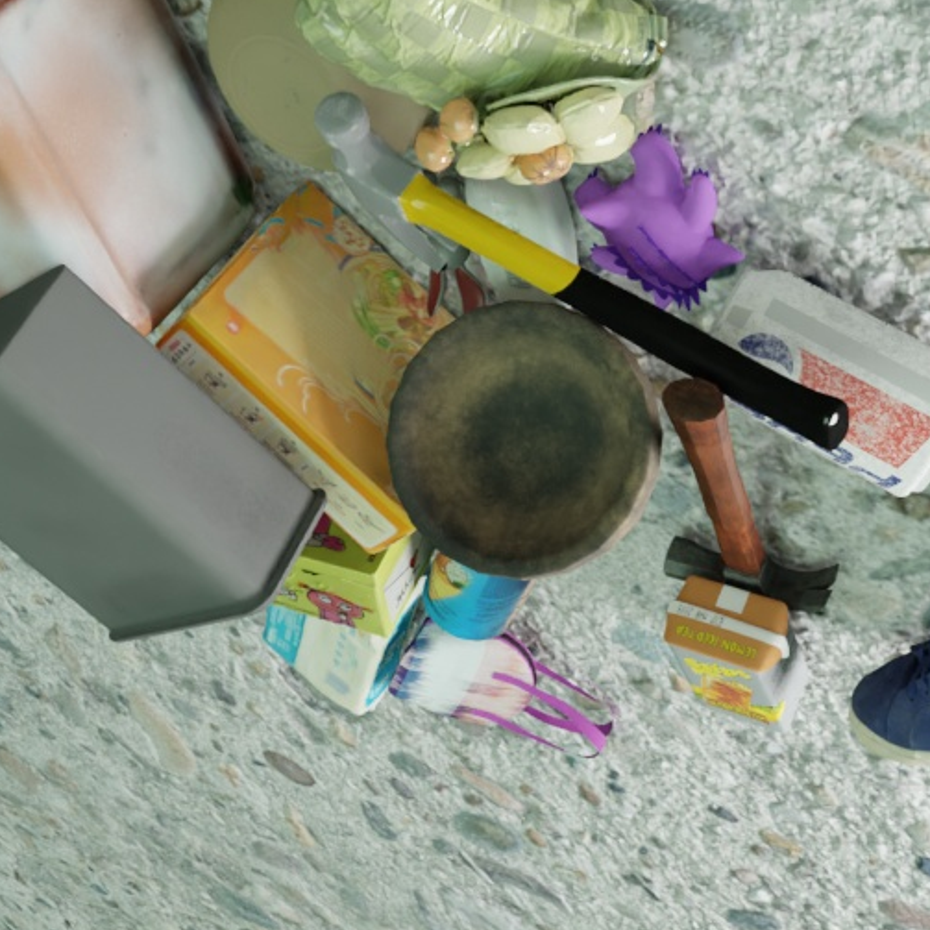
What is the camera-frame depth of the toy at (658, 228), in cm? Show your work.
Edges: (582, 182), (698, 303)
Actual size across the line of sight: about 9.2 cm
Apparent size = sqrt((698 - 582)^2 + (303 - 182)^2) = 168 px
Focal length: about 1700 px
Depth = focal length * actual size / apparent size = 1700 * 9.2 / 168 = 93.1 cm
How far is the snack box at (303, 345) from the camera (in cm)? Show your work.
Edges: (186, 307), (411, 533)
Actual size across the line of sight: about 20.5 cm
Apparent size = sqrt((411 - 186)^2 + (533 - 307)^2) = 319 px
Depth = focal length * actual size / apparent size = 1700 * 20.5 / 319 = 109.2 cm
